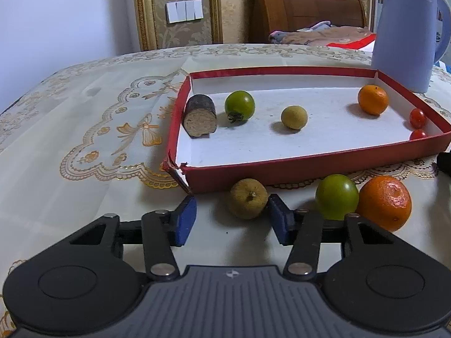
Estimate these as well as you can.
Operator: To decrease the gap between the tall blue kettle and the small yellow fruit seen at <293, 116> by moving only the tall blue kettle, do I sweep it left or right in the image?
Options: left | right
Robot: left
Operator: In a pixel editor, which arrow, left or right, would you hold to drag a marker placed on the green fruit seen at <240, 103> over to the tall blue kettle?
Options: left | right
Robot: right
